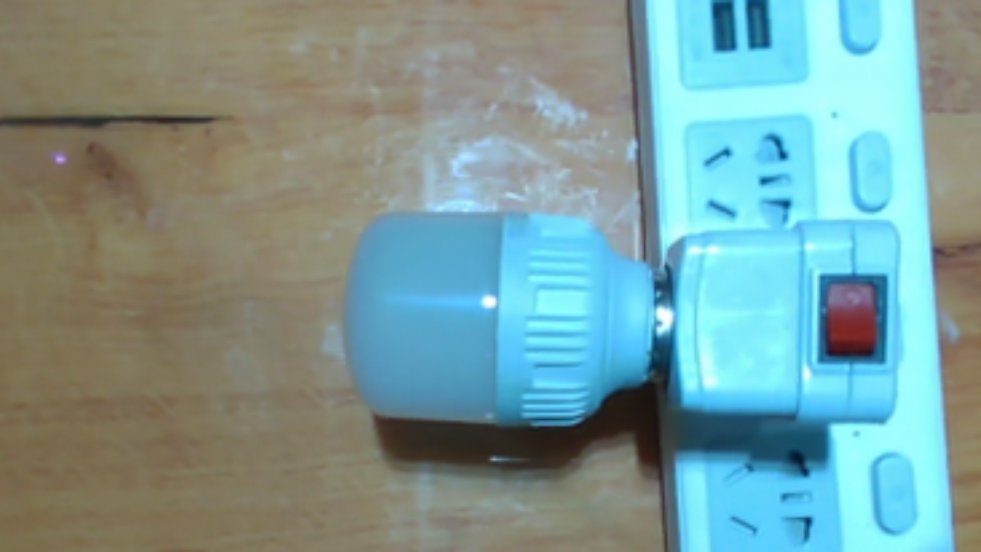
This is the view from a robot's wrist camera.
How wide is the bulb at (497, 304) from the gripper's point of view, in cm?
5 centimetres.
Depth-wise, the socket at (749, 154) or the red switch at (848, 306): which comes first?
The red switch.
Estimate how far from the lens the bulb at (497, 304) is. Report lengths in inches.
10 inches.
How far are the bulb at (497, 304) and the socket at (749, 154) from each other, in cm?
10 centimetres.
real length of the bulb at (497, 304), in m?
0.07 metres.
